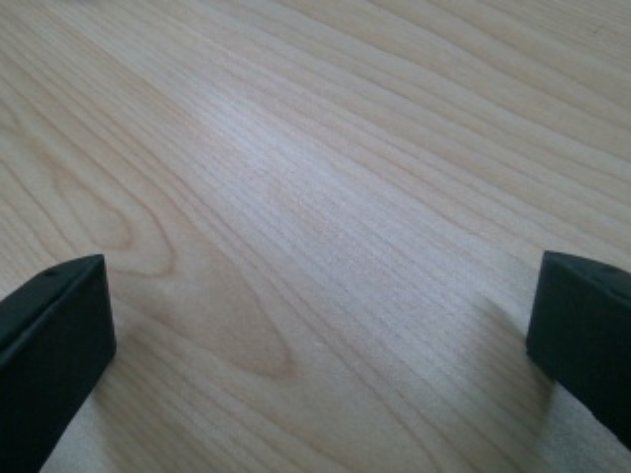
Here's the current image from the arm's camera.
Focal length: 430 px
What's the distance to pixel 46,87 from the camera position? Answer: 12.5 centimeters.
What's the distance to pixel 365,158 from the camera position? Answer: 12.1 centimeters.
What's the distance to pixel 545,67 from the camera position? Answer: 14.2 centimeters.
What's the distance to pixel 519,172 from the camera position? Answer: 12.2 centimeters.
